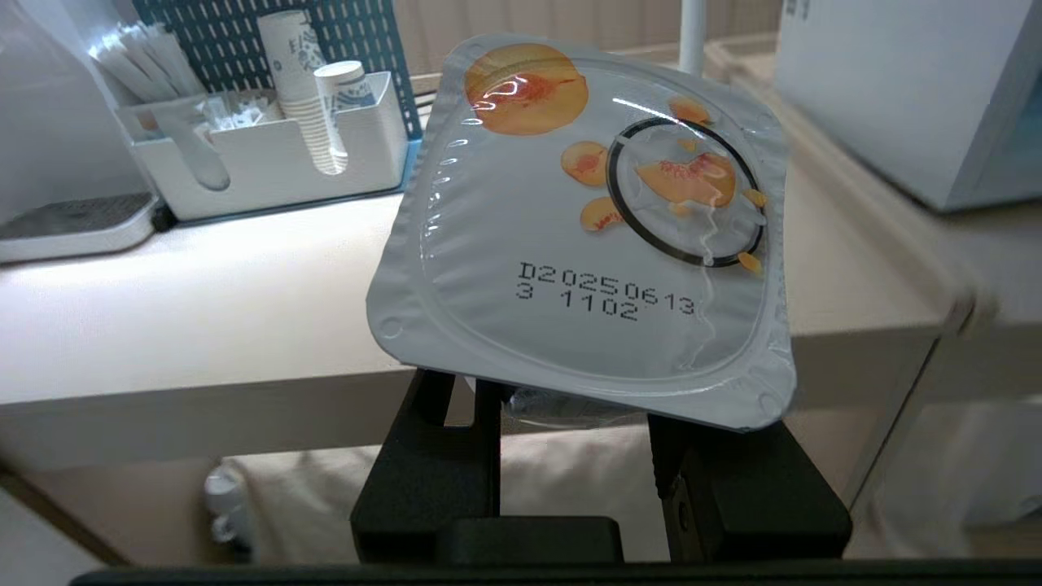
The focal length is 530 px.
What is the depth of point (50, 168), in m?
0.642
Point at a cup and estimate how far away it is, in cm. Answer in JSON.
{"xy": [295, 58], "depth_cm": 59.5}
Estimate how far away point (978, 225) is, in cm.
46.1
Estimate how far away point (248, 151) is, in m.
0.591
